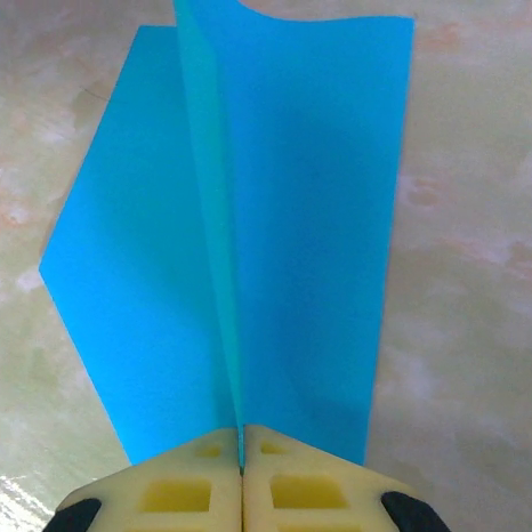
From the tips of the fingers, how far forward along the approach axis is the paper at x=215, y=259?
4.6 cm.

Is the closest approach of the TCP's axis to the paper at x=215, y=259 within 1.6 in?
Yep.

